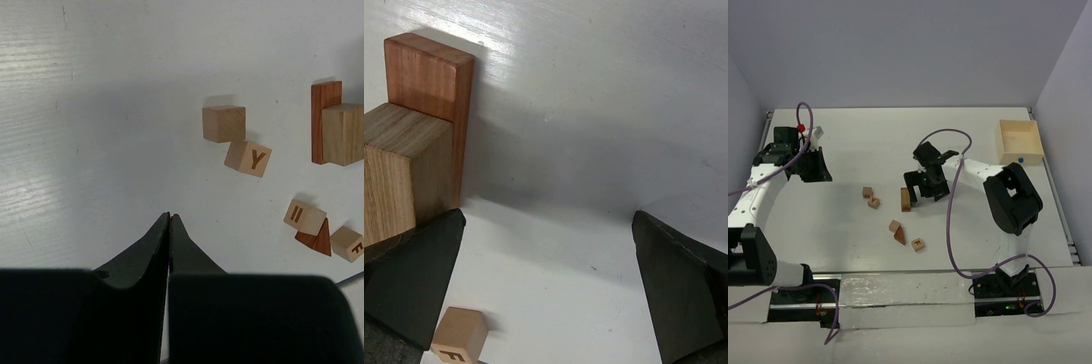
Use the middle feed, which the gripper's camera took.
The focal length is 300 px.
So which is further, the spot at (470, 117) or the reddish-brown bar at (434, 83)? The more distant is the spot at (470, 117).
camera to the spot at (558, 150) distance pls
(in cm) Around 13.4 centimeters.
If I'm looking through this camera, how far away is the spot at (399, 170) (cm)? Its depth is about 10.3 centimeters.
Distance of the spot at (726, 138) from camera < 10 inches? yep
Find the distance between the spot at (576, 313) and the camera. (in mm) Roughly 210 millimeters from the viewpoint.
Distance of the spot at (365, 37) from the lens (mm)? About 124 millimeters from the camera.
